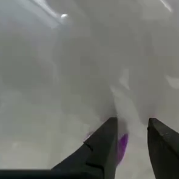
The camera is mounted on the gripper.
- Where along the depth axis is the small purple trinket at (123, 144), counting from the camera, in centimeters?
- 11.6 centimeters
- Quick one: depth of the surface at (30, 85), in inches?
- 3.9 inches
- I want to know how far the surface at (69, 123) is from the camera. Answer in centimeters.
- 10.9 centimeters
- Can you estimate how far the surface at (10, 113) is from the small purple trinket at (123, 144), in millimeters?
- 64 millimeters
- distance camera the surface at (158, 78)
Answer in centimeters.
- 9.5 centimeters
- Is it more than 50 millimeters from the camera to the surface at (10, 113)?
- yes
